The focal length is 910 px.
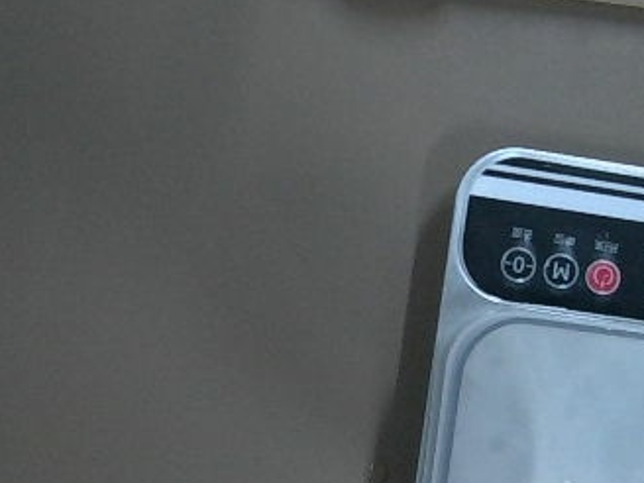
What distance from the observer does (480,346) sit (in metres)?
0.278

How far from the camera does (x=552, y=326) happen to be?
279mm

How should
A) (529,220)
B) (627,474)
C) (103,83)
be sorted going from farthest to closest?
(103,83) > (529,220) > (627,474)

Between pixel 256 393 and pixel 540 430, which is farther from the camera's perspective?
pixel 256 393

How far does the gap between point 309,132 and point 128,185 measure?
0.063m

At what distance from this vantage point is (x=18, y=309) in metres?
0.312

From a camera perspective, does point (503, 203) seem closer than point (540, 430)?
No

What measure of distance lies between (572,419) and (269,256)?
114 millimetres

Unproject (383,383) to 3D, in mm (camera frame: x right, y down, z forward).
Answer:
(21, 49, 313)

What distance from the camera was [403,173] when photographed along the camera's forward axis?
31.9 centimetres

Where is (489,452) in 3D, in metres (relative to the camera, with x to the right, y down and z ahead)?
(0.052, 0.065, 0.276)

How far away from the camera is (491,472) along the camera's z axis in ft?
0.904

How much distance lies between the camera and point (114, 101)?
0.318 m

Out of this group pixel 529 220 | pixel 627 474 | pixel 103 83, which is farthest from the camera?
pixel 103 83

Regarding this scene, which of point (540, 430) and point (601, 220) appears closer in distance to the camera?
point (540, 430)

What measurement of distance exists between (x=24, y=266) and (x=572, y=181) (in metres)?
0.184

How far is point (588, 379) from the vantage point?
0.278 m

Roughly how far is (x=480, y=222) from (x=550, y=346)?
4.7cm

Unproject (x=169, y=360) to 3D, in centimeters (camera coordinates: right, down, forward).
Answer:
(-5.1, 4.0, 31.2)

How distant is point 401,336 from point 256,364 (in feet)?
0.166

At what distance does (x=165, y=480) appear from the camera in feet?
1.013

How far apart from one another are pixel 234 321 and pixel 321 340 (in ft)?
0.098

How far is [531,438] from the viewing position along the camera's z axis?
27.6 centimetres
